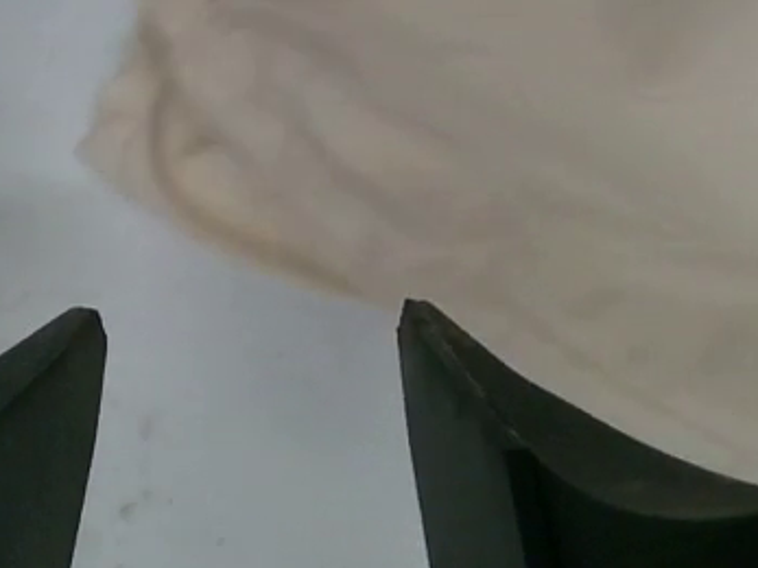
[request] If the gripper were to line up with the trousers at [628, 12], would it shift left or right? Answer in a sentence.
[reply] With respect to the fingers, the trousers at [628, 12] is located on the right.
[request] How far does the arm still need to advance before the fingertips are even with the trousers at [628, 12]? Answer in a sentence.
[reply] Measured along the approach axis, the fingertips are short of the trousers at [628, 12] by 17.7 centimetres.
